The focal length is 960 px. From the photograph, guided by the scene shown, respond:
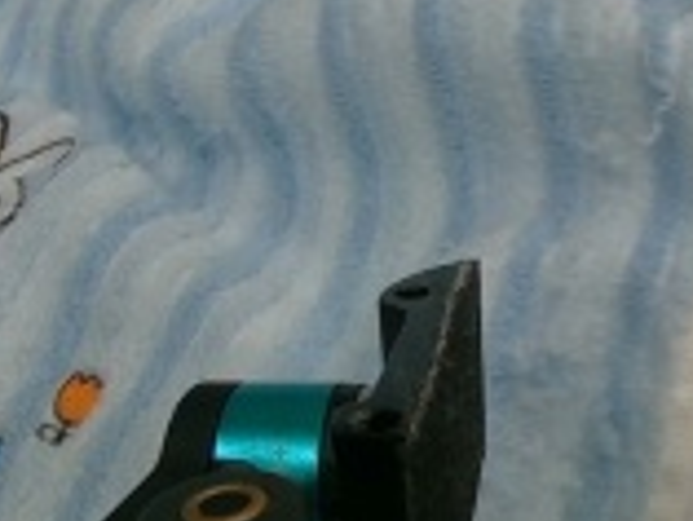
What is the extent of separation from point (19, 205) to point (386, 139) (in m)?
0.068

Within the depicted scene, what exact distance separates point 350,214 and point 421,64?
0.096 feet

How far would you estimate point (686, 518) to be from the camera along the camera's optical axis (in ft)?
0.421

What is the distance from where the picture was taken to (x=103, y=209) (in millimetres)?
185

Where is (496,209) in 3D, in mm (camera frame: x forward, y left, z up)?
(161, -26, 9)

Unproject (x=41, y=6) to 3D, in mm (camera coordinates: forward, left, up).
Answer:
(224, 62, 53)

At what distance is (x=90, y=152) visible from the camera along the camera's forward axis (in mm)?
199

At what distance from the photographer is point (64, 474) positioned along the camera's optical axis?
0.480ft

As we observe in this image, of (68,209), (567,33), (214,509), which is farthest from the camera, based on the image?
(68,209)

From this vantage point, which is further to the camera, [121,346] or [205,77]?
[205,77]

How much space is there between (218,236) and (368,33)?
4.5cm

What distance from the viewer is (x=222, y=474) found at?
75 millimetres

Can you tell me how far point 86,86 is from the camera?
20.7cm

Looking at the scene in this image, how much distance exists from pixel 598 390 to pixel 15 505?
8.2 cm

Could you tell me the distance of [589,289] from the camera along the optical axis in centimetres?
14.2

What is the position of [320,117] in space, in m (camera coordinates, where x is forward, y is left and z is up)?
(0.179, 0.004, 0.026)

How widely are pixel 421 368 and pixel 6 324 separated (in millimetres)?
113

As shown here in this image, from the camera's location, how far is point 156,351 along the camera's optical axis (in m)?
0.159

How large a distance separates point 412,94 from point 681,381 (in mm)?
73

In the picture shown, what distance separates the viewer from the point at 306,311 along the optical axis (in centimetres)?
15.9

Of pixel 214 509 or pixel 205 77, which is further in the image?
pixel 205 77

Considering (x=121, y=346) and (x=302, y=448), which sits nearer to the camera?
(x=302, y=448)

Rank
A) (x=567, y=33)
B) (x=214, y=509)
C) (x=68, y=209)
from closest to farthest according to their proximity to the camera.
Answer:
(x=214, y=509) < (x=567, y=33) < (x=68, y=209)
